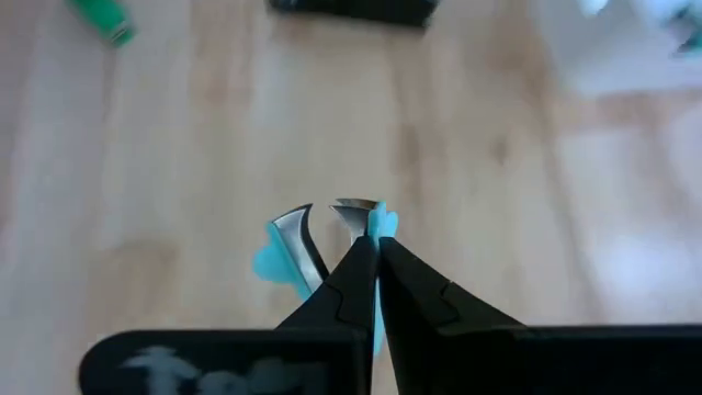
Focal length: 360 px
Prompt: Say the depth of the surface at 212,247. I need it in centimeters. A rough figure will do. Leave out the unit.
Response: 21

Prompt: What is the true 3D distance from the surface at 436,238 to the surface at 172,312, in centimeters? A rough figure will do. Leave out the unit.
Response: 16

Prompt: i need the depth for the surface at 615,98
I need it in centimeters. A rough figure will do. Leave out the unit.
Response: 29

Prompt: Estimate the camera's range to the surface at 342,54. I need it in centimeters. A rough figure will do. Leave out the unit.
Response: 26

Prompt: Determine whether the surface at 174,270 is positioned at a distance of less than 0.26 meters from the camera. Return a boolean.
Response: True

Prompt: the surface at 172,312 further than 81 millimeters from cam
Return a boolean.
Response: True

